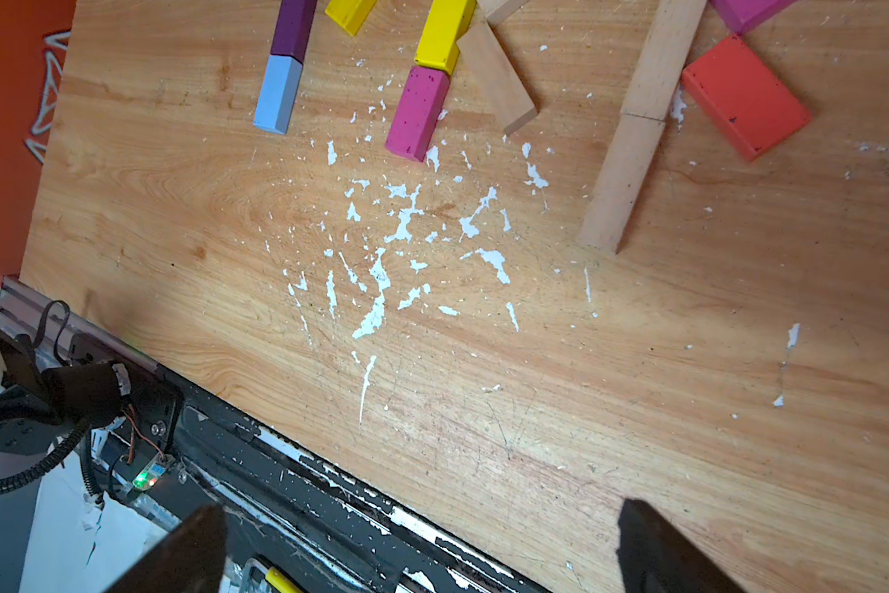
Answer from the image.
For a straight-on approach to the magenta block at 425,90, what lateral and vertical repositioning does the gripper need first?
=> Just 0.2cm to the left and 6.8cm up.
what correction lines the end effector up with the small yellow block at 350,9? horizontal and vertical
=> 6.6cm to the left and 12.3cm up in the tool frame.
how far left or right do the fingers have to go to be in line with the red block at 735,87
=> Around 16.7cm to the right.
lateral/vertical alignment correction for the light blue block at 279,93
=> Shift it 13.3cm to the left and 6.2cm up.
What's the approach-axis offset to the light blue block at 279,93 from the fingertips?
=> It's 34.5cm.
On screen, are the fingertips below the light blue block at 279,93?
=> Yes.
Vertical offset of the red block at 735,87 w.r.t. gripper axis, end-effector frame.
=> Roughly 7.5cm up.
